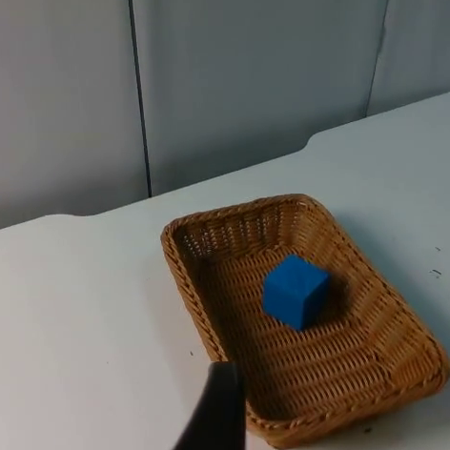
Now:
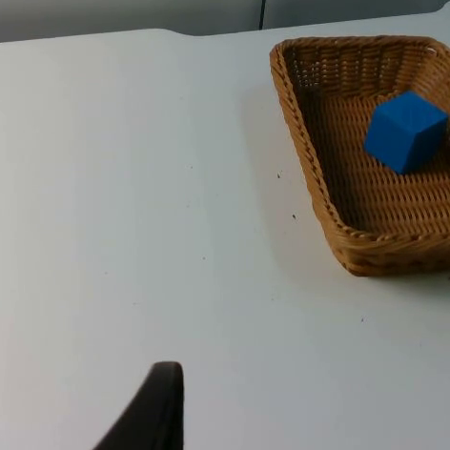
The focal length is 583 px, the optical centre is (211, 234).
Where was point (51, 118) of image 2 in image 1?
out of view
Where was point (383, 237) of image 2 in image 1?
[295, 423]
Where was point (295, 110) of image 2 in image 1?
[192, 295]
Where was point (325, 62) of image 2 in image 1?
[213, 231]
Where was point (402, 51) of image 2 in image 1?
[278, 209]
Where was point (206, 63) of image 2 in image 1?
[103, 243]
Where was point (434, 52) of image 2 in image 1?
[305, 206]
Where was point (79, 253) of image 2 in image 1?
out of view
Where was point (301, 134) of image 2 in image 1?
[203, 321]
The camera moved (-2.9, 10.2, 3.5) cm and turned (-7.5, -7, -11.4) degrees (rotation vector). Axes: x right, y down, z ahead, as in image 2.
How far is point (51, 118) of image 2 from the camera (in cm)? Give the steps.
Same point in image 1: out of view, so can't triangulate
Estimated depth ≈ 61.8 cm
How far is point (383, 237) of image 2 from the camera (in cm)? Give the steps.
Same point in image 1: (295, 423)
Lens distortion: small
With the camera's turn undone = (295, 423) rotated by (7.5, 7, 11.4) degrees = (333, 365)
Disparity in y = 365 - 237 = 128 px
Pixels from centre = 365 - 234 = 131 px
Depth = (focal length × move down - pixels from centre × move ahead) / disparity = (583 × 10.2 - 131 × 3.5) / 128 = (5946.6 - 458.5) / 128 = 5488.1 / 128 = 42.9 cm
